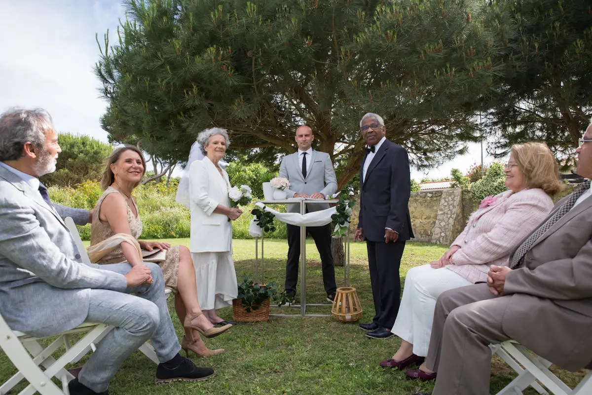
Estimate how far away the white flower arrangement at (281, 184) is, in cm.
432.0
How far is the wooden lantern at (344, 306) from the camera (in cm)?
402.3
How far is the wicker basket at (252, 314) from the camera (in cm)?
415.2
